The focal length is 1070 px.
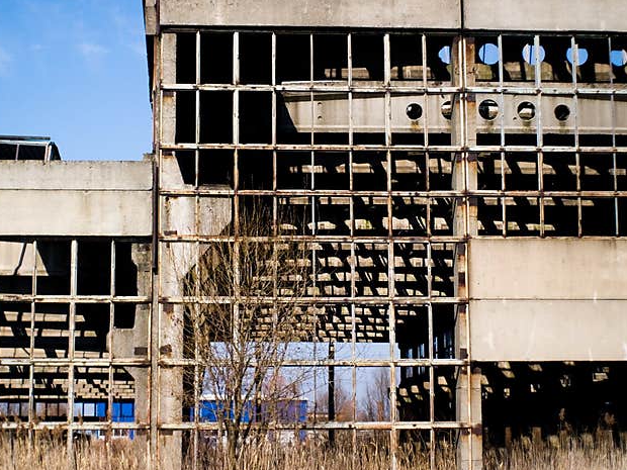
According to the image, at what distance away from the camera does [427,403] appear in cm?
3338

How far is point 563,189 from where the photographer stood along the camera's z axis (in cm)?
2654

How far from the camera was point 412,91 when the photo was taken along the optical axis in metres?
21.7

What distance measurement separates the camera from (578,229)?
21.0 meters

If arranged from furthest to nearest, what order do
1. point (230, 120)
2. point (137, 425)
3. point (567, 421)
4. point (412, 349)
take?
point (412, 349), point (567, 421), point (230, 120), point (137, 425)

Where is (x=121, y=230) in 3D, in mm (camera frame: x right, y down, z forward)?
(-3741, -79, 20752)

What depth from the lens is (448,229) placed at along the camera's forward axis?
2489 cm

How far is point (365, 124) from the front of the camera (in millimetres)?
22184

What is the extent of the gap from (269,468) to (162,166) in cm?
636

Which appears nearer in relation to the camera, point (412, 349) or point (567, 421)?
point (567, 421)

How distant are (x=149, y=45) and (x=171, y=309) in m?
7.12

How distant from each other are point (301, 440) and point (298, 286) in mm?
2984

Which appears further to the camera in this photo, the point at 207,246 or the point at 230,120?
the point at 230,120

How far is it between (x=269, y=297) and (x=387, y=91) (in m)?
4.89

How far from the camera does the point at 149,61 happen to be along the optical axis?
2610 cm

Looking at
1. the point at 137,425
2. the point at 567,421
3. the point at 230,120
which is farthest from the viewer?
the point at 567,421

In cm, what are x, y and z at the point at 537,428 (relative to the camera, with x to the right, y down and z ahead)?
(517, 446, 2484)

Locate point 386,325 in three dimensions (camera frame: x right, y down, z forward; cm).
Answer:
(231, 287, 3374)

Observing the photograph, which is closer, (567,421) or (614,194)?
(614,194)

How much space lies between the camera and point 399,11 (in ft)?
70.6

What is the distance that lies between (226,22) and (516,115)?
645 centimetres

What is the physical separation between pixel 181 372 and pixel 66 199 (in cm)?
407

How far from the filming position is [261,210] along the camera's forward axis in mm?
21088
